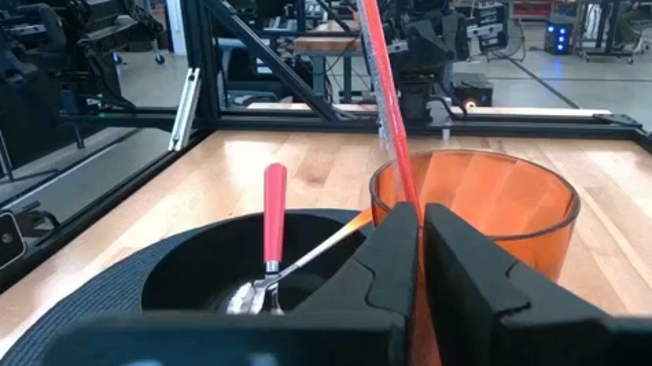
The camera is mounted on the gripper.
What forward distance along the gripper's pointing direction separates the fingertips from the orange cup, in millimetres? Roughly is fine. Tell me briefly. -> 107 millimetres ahead.
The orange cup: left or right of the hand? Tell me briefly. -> Right for the orange cup.
